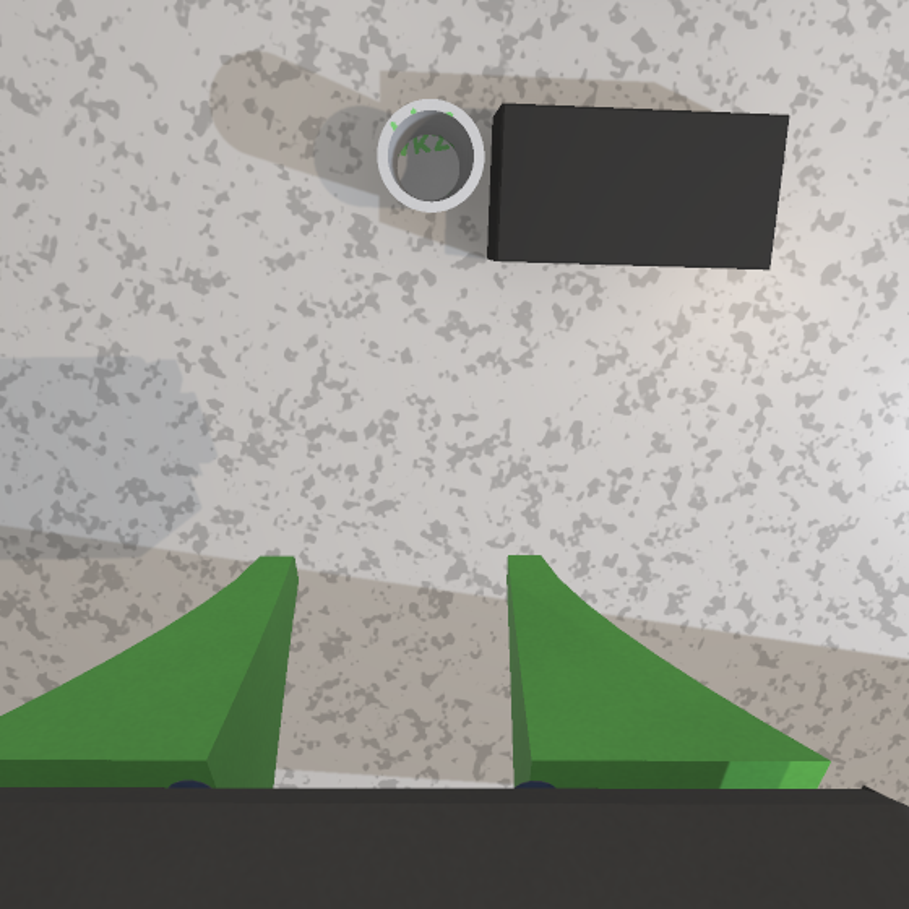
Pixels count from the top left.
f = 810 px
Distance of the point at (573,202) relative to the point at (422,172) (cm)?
5.9 cm
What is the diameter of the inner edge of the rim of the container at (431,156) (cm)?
2.7 cm
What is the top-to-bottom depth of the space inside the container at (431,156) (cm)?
4.3 cm
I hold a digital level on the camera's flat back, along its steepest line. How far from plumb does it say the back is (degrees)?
75°
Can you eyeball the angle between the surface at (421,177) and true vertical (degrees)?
90°
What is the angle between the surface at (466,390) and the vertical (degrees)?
90°
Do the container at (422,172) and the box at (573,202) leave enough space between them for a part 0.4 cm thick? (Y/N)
Y
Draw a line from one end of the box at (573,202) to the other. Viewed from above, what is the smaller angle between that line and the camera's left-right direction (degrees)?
2°
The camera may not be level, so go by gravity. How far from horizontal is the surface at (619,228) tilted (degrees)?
0°
